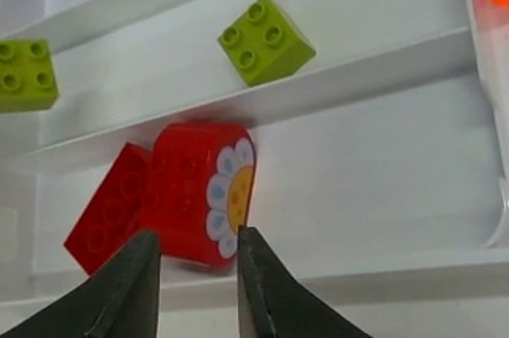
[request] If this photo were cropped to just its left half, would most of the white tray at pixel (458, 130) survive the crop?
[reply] no
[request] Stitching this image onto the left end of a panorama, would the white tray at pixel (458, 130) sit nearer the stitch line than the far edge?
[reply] yes
